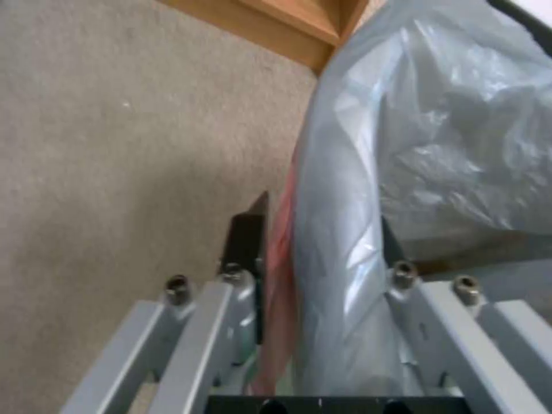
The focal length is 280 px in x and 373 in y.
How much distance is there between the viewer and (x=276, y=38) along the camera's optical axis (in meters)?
0.42

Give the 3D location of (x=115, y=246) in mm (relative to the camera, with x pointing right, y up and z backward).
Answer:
(-167, -29, -290)

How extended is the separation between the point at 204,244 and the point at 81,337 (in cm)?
13.2

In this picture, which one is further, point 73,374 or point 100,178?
point 100,178

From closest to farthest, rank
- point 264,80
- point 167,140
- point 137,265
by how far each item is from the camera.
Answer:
point 137,265 < point 167,140 < point 264,80

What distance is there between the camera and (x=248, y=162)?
370 mm

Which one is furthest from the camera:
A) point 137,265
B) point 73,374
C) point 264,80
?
point 264,80

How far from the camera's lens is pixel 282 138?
1.307 feet

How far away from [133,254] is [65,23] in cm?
23.9

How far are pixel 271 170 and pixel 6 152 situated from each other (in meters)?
0.28

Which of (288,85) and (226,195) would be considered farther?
(288,85)

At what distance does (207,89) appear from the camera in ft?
1.24

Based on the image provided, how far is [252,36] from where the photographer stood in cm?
42.3

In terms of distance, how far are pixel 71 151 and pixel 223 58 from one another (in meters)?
0.21

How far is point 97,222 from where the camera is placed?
0.953ft

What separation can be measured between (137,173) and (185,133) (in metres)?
0.07

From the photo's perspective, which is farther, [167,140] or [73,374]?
[167,140]

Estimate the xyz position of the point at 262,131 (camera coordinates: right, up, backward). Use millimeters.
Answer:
(-20, 80, -390)

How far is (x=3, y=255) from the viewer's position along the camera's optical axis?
25.7cm

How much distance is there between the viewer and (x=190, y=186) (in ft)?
1.10

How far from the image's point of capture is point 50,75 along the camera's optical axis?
31.7cm

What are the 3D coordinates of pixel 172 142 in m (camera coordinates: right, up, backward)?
(-0.127, 0.061, -0.342)

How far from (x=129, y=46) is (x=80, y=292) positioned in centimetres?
23.6
